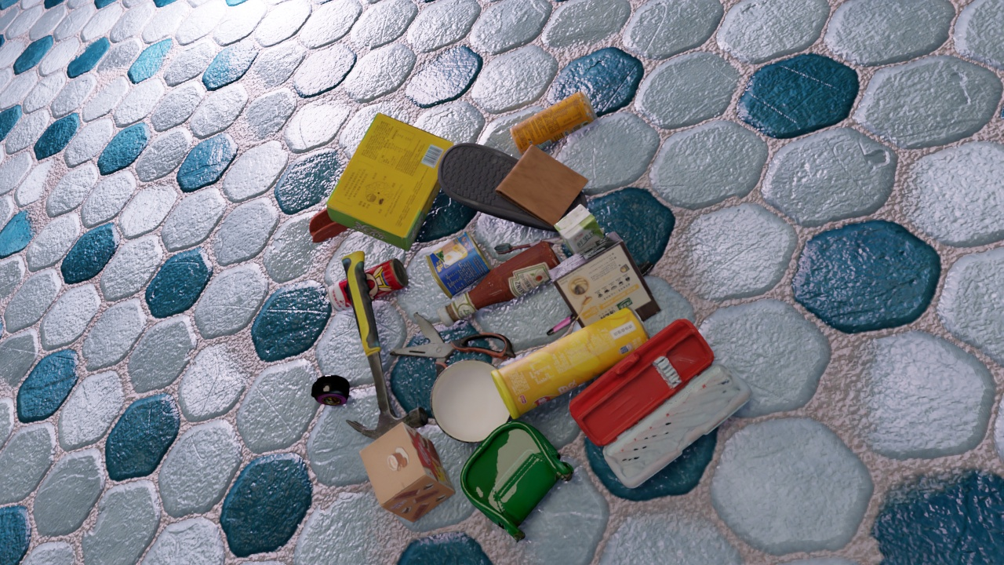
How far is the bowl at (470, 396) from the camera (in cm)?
102.9
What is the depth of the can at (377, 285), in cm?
124.4
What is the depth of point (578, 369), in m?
0.941
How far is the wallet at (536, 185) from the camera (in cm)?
115.0
